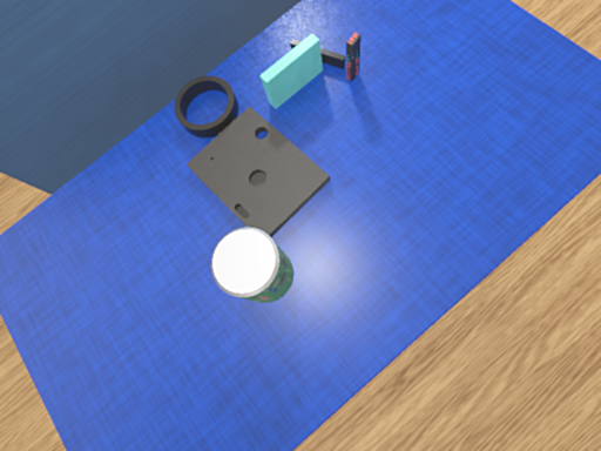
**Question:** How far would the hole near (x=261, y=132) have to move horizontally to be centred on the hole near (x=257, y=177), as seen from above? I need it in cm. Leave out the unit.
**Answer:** 7.1

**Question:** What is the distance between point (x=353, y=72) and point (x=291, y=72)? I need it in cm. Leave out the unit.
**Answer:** 9.3

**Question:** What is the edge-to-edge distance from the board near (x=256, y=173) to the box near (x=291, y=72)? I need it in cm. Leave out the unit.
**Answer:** 2.6

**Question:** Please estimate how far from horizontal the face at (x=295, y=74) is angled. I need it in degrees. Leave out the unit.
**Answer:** 90

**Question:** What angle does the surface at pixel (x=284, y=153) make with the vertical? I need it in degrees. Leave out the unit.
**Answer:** 90

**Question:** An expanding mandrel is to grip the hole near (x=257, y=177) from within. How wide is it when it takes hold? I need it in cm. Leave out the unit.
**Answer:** 2.6

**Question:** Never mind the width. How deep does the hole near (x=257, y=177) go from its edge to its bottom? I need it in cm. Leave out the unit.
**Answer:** 1.0

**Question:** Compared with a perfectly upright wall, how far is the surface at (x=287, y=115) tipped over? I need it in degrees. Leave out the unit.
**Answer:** 90

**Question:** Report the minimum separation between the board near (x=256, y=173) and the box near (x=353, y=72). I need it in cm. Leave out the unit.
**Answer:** 13.5

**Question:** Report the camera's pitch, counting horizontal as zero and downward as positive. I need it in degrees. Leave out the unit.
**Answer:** 73

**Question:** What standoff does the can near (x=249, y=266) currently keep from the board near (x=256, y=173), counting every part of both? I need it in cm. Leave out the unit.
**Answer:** 0.5

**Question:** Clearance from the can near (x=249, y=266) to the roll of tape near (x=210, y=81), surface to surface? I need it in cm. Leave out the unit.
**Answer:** 19.3

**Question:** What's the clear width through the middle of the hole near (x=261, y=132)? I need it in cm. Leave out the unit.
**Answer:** 2.0

